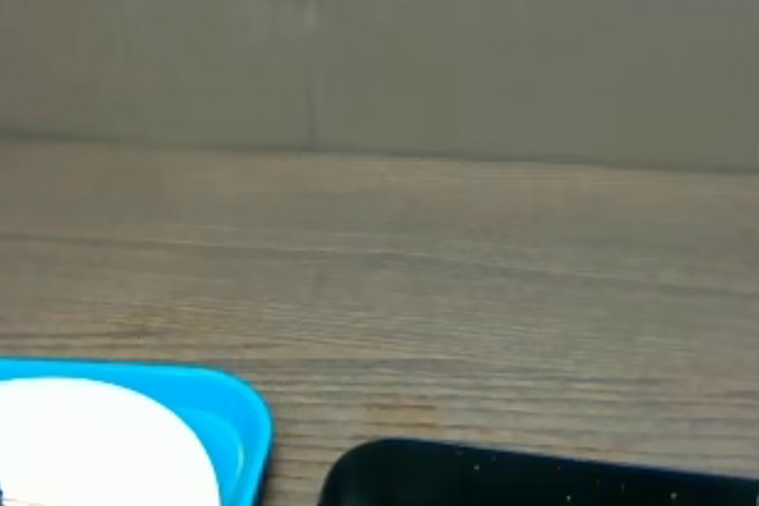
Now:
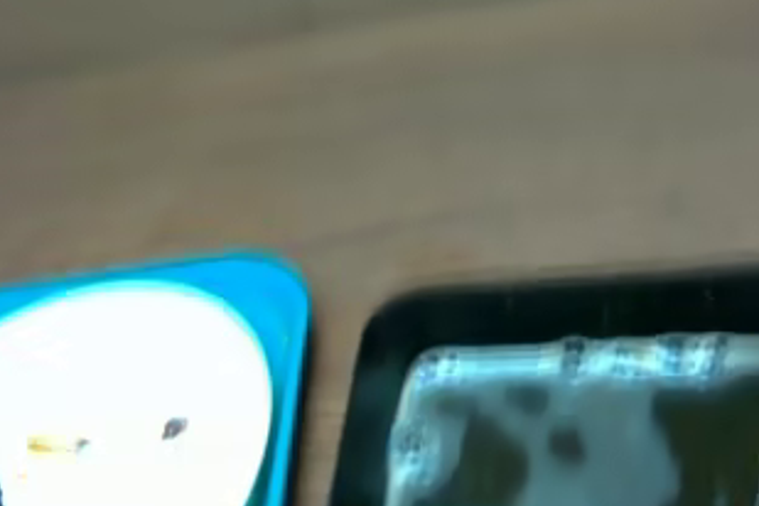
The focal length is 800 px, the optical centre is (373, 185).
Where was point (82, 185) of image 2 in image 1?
[57, 262]
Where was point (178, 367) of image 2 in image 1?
[126, 473]
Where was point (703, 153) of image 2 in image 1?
[674, 351]
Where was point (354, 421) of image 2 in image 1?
out of view
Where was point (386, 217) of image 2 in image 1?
[360, 355]
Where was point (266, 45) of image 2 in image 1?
[264, 160]
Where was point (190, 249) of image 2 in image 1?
[157, 350]
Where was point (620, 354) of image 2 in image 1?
out of view
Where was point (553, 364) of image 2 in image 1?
out of view
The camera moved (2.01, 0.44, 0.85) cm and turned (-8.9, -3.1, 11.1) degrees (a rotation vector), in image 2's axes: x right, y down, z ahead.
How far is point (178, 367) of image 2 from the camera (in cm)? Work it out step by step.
Same point in image 1: (126, 473)
Lens distortion: small
Without the rotation = (126, 473) rotated by (8.9, 3.1, -11.1) degrees = (227, 372)
Shift in x = 227 - 178 = 49 px
Pixels from centre = 227 - 373 = -146 px
Depth = (focal length · move right - pixels from centre · move ahead) / shift = (800 · 2.01 - (-146) · 0.85) / 49 = (1608 - (-124.1)) / 49 = 1732.1 / 49 = 35.3 cm
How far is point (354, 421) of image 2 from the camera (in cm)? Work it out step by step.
Same point in image 1: out of view, so can't triangulate
Depth by eye ≈ 27.3 cm
